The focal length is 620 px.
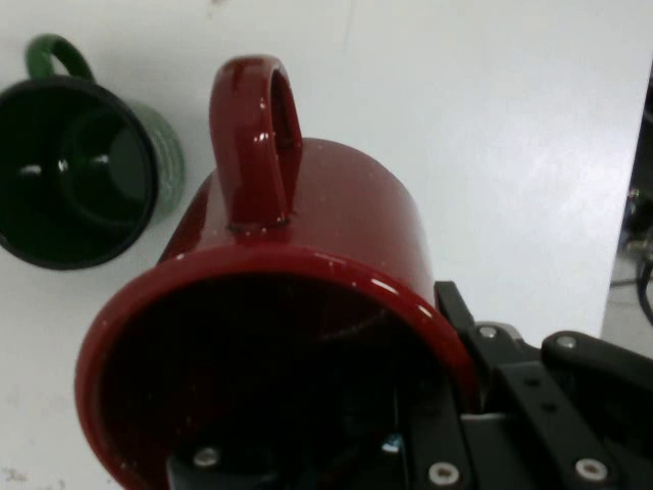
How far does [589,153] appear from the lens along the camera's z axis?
1.179 ft

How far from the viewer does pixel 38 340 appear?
1.297ft

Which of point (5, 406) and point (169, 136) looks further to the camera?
point (5, 406)

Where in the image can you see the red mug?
(307, 296)

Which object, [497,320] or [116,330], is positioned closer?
[116,330]

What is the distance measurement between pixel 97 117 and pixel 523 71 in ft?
0.781

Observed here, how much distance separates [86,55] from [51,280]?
0.454ft

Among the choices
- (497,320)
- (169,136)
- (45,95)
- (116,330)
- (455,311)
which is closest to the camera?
(116,330)

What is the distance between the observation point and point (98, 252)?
301 millimetres

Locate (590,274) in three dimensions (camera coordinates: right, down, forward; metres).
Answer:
(0.158, 0.018, 0.374)

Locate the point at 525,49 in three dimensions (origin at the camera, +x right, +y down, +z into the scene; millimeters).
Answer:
(112, -110, 350)

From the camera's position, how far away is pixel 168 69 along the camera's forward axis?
356 mm

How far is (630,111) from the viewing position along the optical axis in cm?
35.4

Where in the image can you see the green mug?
(83,164)

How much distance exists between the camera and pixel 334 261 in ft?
0.404

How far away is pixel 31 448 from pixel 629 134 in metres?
0.421

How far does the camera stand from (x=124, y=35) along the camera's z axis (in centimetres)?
35.7

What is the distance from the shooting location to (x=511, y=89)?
13.95 inches

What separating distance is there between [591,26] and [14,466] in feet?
1.478
